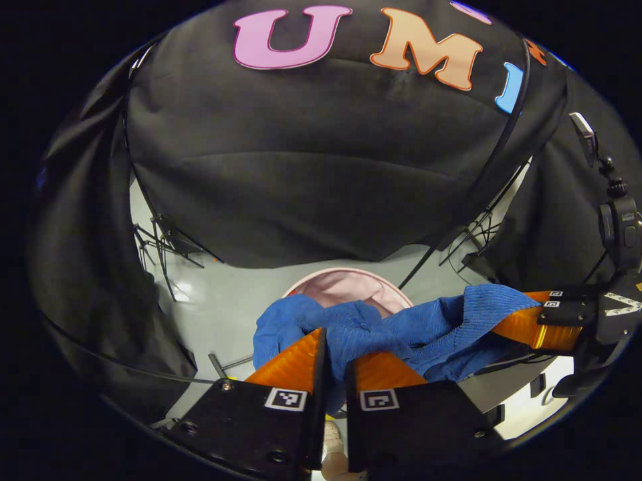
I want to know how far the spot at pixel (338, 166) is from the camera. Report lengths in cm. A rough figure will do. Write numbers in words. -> fifty-seven centimetres
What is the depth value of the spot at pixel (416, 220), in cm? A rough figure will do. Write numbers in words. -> seventy-eight centimetres
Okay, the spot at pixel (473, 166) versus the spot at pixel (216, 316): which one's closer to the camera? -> the spot at pixel (473, 166)
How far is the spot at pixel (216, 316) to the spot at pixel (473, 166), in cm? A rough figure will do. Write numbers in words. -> one hundred twenty-seven centimetres
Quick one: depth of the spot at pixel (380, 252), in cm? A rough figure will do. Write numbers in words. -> ninety-three centimetres
